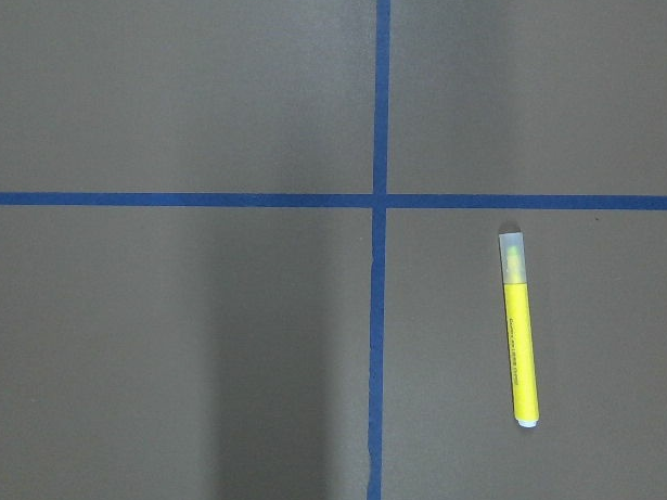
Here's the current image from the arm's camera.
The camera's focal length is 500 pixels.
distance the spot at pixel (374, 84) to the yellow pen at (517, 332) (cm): 20.6
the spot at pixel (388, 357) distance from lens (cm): 36.6
